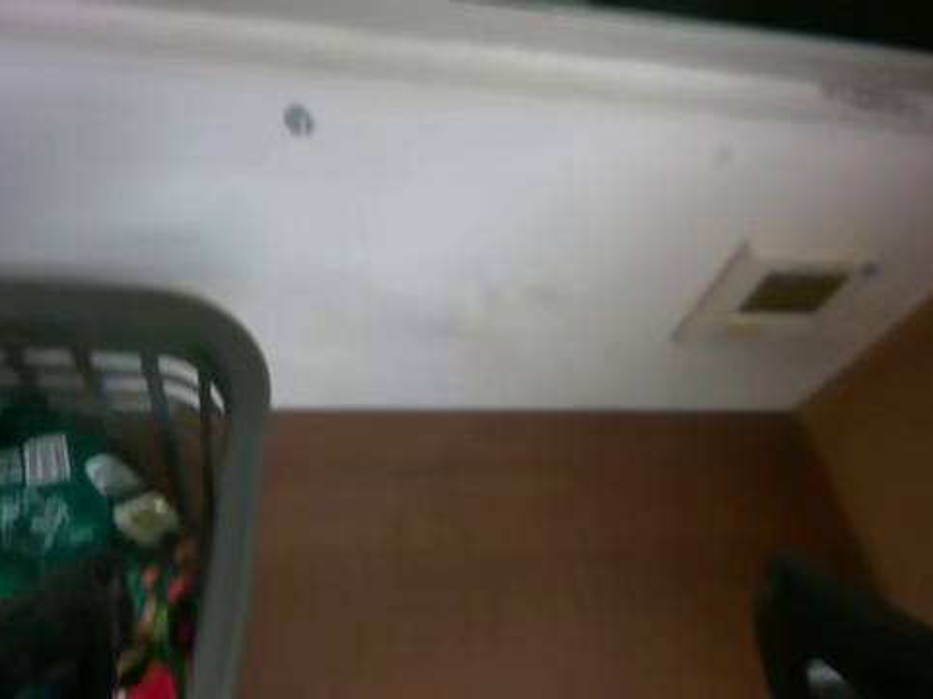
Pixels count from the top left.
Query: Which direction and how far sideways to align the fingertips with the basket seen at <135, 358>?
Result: Just about 177 millimetres left.
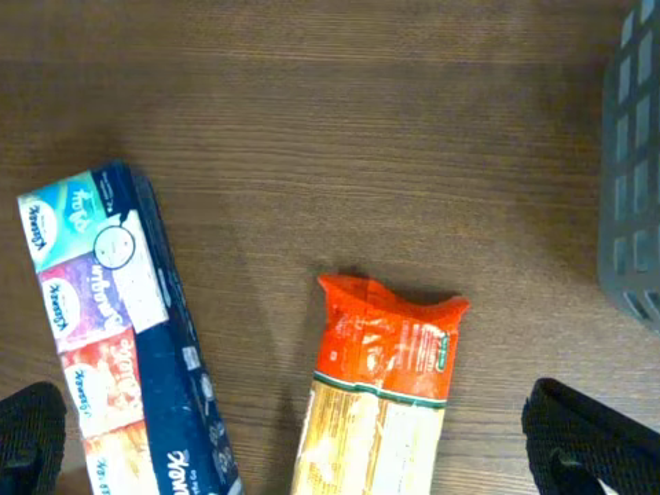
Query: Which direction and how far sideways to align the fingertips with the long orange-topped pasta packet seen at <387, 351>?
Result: Just about 48 millimetres right.
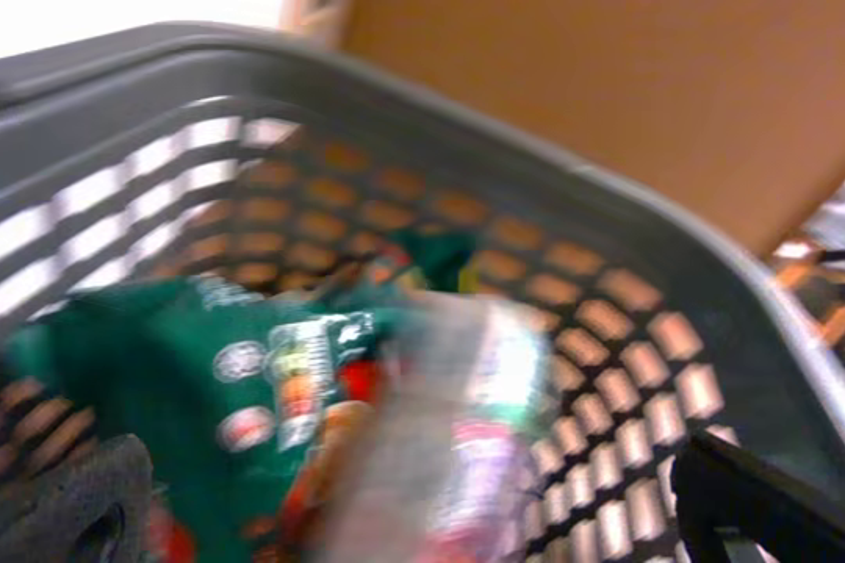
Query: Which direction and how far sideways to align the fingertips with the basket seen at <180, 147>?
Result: Just about 115 millimetres left.
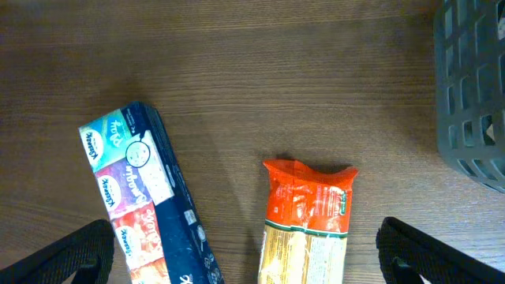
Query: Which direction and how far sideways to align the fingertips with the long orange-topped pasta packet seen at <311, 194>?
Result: Just about 57 millimetres right.
